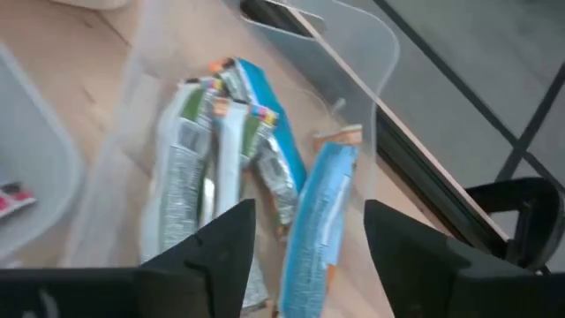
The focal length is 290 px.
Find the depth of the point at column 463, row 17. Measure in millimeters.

The point at column 463, row 17 sits about 1755 millimeters away.

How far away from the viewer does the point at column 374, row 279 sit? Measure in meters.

0.208 meters from the camera.

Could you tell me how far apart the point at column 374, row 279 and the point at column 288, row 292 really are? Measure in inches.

Just about 3.2 inches.

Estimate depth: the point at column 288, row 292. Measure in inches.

The camera is 6.2 inches from the point at column 288, row 292.

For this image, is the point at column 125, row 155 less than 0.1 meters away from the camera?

no

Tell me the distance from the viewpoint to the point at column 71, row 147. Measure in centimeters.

It's about 17.4 centimeters away.

